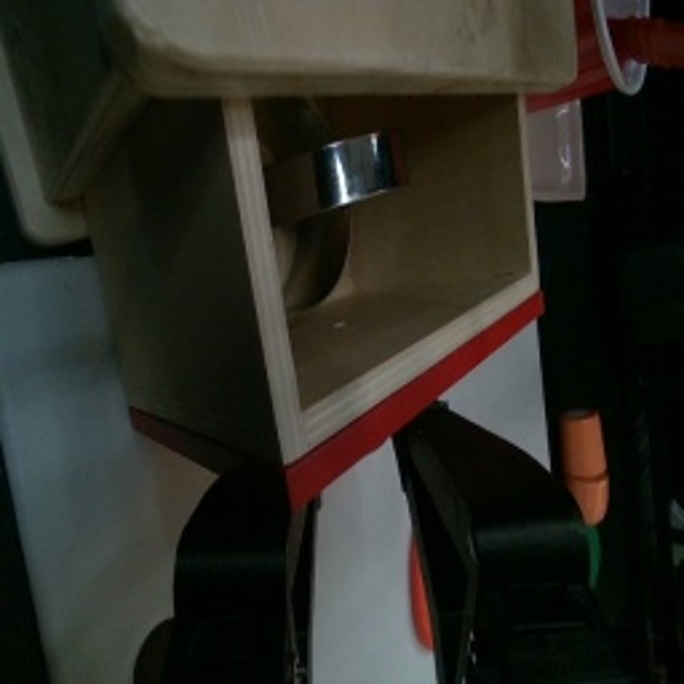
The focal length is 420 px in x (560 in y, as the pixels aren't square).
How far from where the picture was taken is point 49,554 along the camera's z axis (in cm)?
14.1
